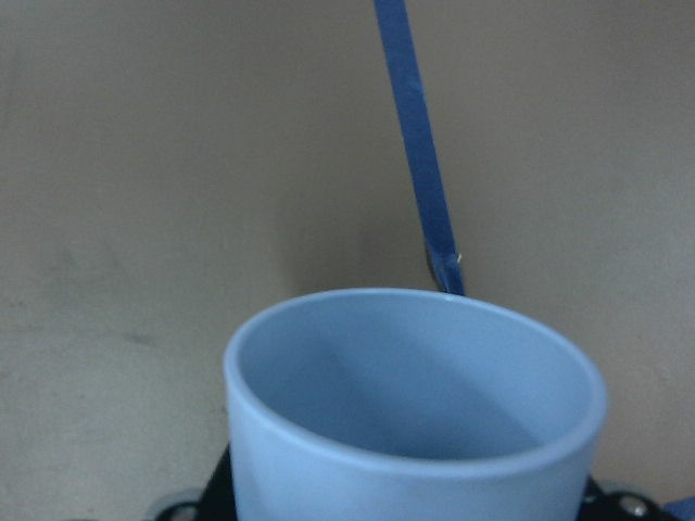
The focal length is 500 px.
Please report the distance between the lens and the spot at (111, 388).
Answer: ~17.5 cm
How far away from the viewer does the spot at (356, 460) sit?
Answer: ~9.6 cm
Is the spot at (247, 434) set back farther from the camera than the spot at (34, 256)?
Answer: No
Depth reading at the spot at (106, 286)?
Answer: ~17.0 cm
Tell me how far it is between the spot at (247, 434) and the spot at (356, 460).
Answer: ~3.7 cm
